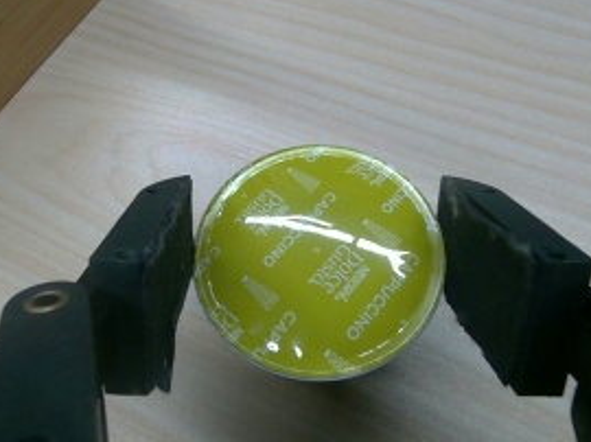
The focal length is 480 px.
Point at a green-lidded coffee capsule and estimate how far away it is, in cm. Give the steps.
Pixel: (320, 246)
Edges: (198, 263), (443, 263)
Apparent size = 443 − 198 = 245 px
Physical size ≈ 4.5 cm
Depth = focal length × physical size / apparent size = 480 × 4.5 / 245 = 8.8 cm
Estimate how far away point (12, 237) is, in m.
0.141
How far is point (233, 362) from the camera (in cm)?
12.4
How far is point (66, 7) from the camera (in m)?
0.175
